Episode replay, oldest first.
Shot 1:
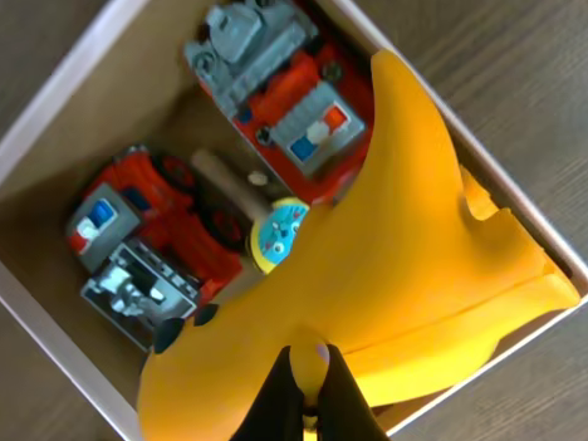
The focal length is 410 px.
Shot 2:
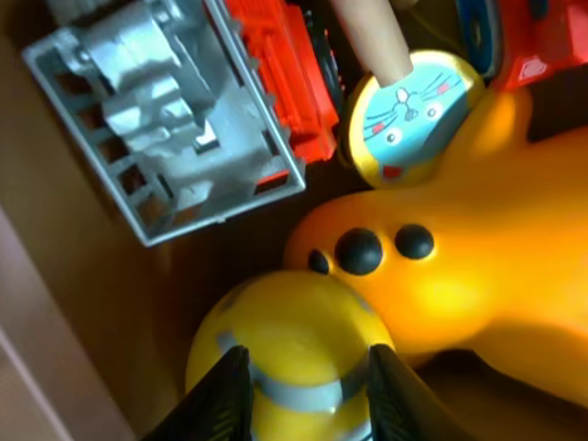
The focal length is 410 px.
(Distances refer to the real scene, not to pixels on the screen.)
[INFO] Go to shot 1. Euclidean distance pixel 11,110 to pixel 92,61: 0.165 m
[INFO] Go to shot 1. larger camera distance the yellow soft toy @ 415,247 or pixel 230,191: Pixel 230,191
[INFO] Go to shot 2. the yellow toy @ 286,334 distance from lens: 0.094 m
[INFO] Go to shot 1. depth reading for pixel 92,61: 0.166 m
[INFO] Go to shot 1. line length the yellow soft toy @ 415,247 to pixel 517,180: 0.167 m
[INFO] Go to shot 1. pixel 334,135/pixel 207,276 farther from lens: Pixel 207,276
